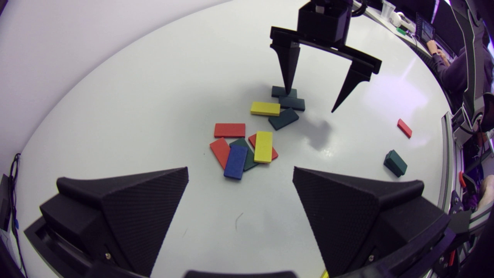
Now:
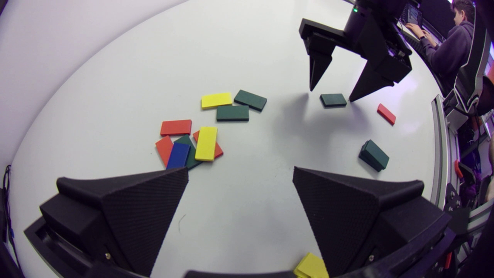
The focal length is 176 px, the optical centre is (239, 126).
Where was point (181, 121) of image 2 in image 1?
[235, 124]
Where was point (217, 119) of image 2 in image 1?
[271, 124]
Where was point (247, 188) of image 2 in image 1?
hidden
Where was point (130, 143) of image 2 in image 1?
[178, 142]
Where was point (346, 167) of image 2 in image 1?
[373, 173]
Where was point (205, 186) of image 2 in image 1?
[262, 186]
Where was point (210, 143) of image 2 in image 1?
[268, 146]
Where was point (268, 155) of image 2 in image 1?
[315, 159]
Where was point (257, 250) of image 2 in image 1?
[306, 242]
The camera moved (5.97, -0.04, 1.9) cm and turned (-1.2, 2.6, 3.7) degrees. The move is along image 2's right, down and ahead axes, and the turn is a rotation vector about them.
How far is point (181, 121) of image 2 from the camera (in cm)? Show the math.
In image 1: (235, 124)
Lens distortion: small
With the camera's turn undone = (235, 124) rotated by (1.2, -2.6, -3.7) degrees = (227, 121)
Parallax in x = 227 - 181 = 46 px
Pixels from centre = 227 - 239 = -12 px
Depth = (focal length × move right - pixels from centre × move ahead) / parallax = (176 × 5.97 - (-12) × 1.9) / 46 = (1050.72 - (-22.8)) / 46 = 1073.52 / 46 = 23.3 cm
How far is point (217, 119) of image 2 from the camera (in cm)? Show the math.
In image 1: (271, 124)
Lens distortion: small
With the camera's turn undone = (271, 124) rotated by (1.2, -2.6, -3.7) degrees = (263, 119)
Parallax in x = 263 - 217 = 46 px
Pixels from centre = 263 - 239 = 24 px
Depth = (focal length × move right - pixels from centre × move ahead) / parallax = (176 × 5.97 - 24 × 1.9) / 46 = (1050.72 - 45.6) / 46 = 1005.12 / 46 = 21.9 cm
